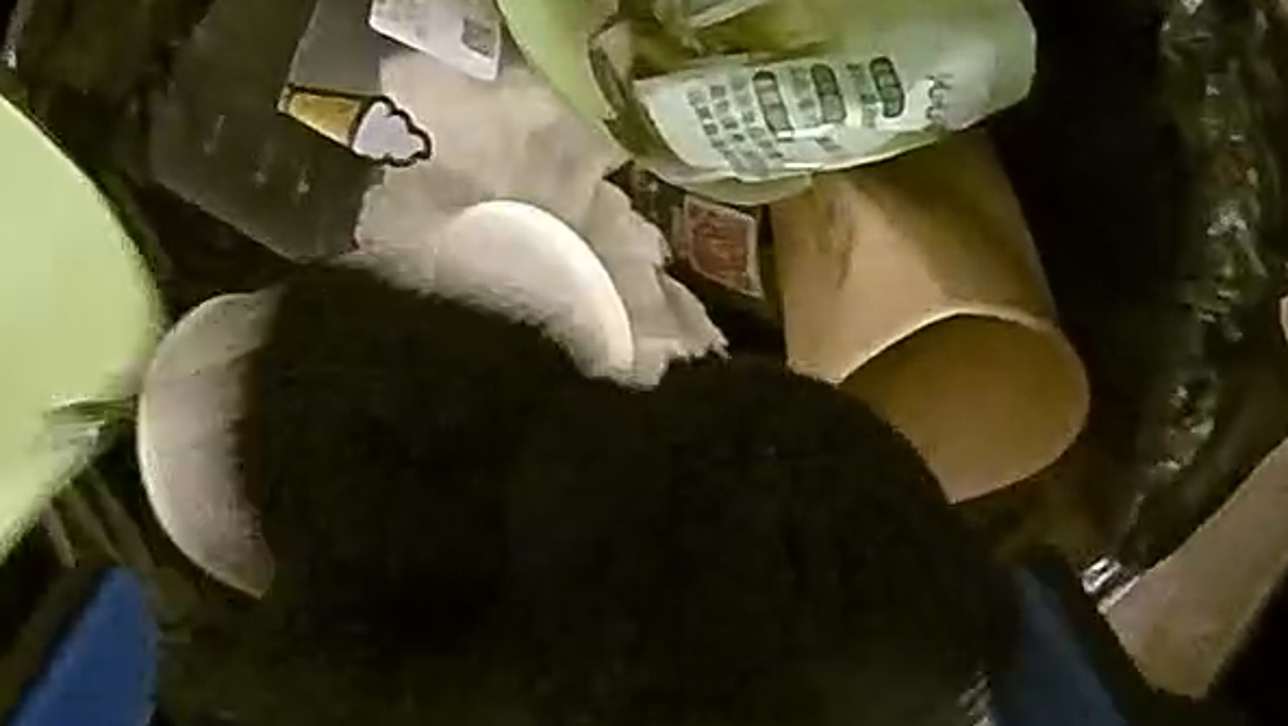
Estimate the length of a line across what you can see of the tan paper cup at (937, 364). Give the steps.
Real size: about 6.4 cm
Endpoints: (858, 170), (990, 494)
Size in the image = sqrt((990 - 858)^2 + (494 - 170)^2) = 350 px
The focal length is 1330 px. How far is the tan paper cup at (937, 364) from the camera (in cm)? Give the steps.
Depth = focal length * real size / size in the image = 1330 * 6.4 / 350 = 24.3 cm
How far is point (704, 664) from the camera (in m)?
0.09
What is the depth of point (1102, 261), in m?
0.21
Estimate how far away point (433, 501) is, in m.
0.10
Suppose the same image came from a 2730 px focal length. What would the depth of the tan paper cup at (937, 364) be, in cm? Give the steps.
Depth = focal length * real size / size in the image = 2730 * 6.4 / 350 = 49.9 cm
